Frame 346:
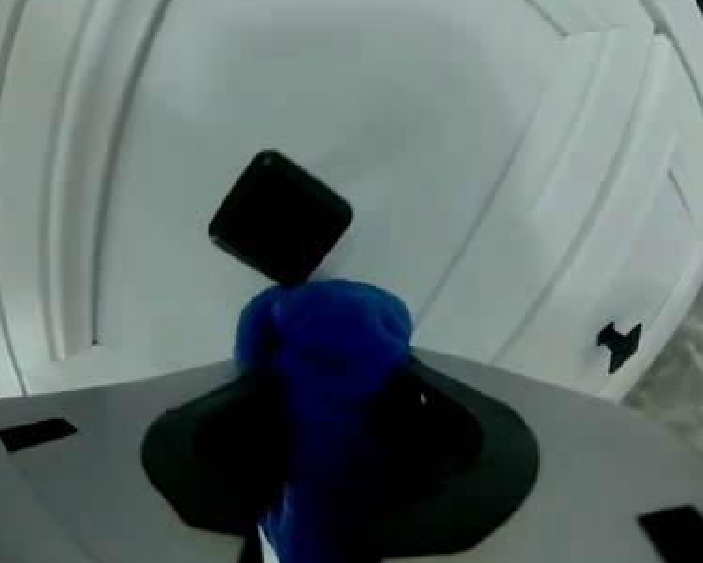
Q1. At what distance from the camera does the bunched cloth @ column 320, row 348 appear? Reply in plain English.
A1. 93 millimetres from the camera.

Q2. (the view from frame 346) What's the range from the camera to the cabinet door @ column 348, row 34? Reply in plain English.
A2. It's about 59 millimetres away.

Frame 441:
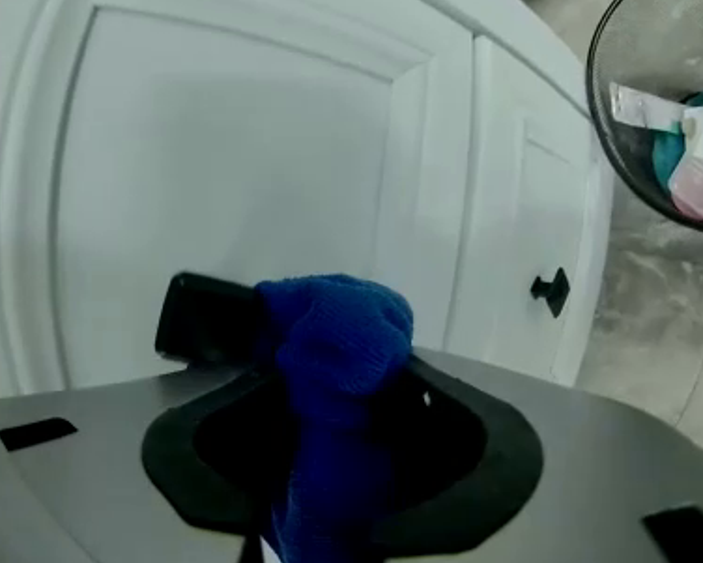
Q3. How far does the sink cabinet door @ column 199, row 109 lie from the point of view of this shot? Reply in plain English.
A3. Depth: 76 millimetres.

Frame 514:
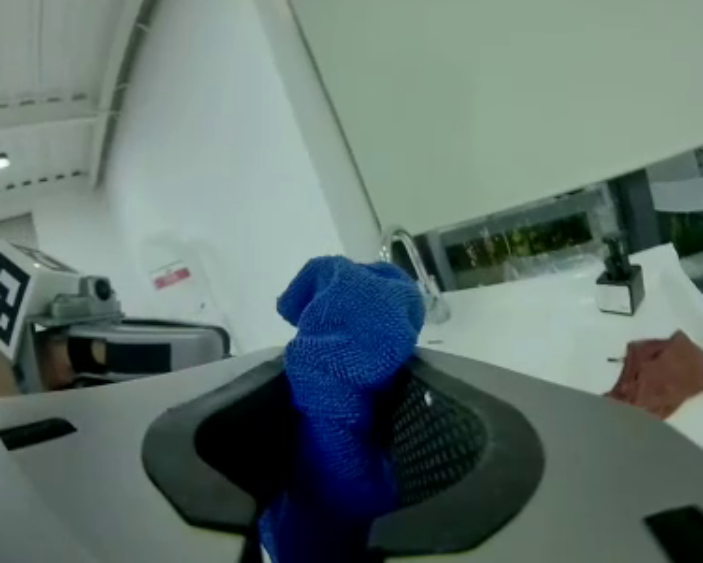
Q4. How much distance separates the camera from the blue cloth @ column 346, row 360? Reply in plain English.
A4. 84 millimetres, roughly.

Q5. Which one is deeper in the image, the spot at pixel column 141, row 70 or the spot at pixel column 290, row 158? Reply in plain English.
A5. The spot at pixel column 141, row 70 is deeper.

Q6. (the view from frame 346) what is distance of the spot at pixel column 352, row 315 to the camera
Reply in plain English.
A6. It's roughly 92 millimetres from the lens.

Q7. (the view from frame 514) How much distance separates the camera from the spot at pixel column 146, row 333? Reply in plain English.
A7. 151 millimetres from the camera.

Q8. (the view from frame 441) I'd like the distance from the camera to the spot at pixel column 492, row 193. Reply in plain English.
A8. Around 140 millimetres.

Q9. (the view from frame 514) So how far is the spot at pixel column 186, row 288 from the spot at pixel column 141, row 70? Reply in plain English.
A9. It comes to 1454 millimetres.

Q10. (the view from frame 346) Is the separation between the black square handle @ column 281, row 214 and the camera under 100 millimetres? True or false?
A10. True

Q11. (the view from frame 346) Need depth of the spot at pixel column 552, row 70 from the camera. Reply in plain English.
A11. Depth: 70 millimetres.

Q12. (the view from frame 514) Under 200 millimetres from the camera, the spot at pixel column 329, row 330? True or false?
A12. True

